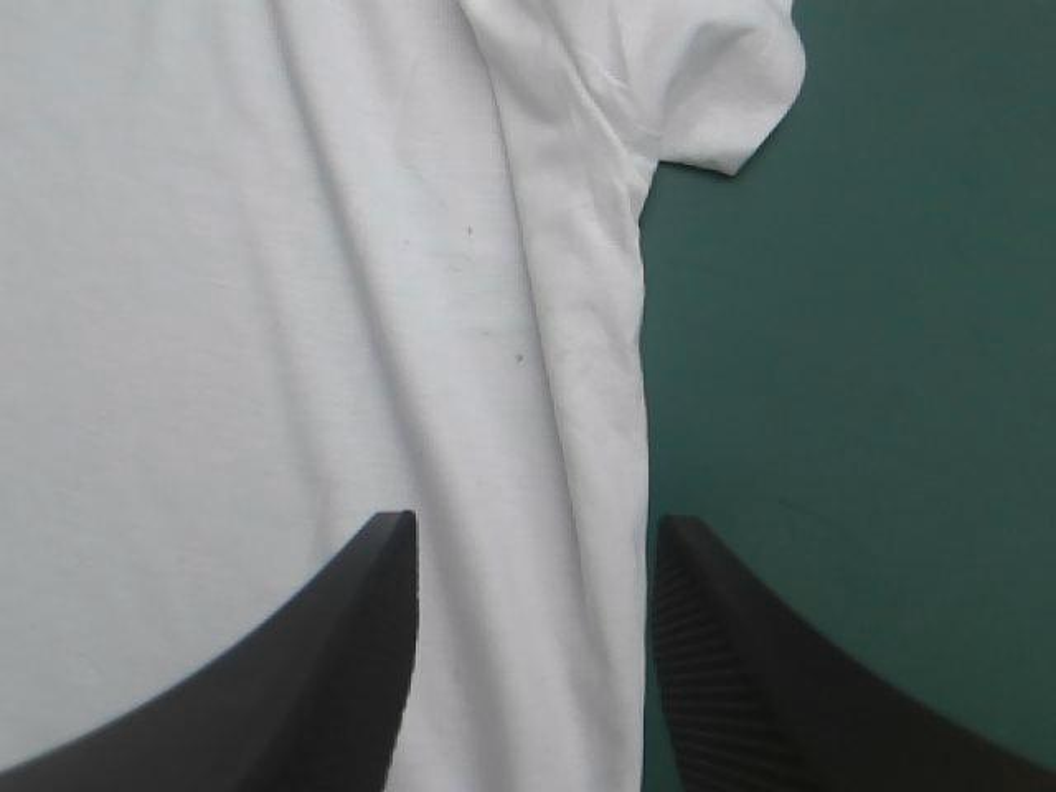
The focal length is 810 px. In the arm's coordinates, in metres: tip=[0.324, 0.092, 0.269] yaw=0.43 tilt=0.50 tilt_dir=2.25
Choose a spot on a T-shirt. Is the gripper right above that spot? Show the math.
T-shirt: pixel (320, 263)
Spot straight below the gripper: (586, 510)
Gap right in the picture: about -0.105 m
Gap up in the picture: about 0.091 m
Picture right, in the arm's axes = (cos(yaw), sin(yaw)) = (cos(0.43), sin(0.43)) = (0.909, 0.417)
Picture up, in the arm's axes = (-sin(yaw), cos(yaw)) = (-0.417, 0.909)
Move = gap right * picture right + gap up * picture up = -0.105 * (0.909, 0.417) + 0.091 * (-0.417, 0.909) = (-0.133, 0.039) m
Goal = tip + move = (0.324, 0.092) + (-0.133, 0.039) = (0.191, 0.131) m
Length of the move = sqrt((-0.133)^2 + 0.039^2) = 0.139 m
Lined up (within 0.02 m)? 0.139 >= 0.02, so no
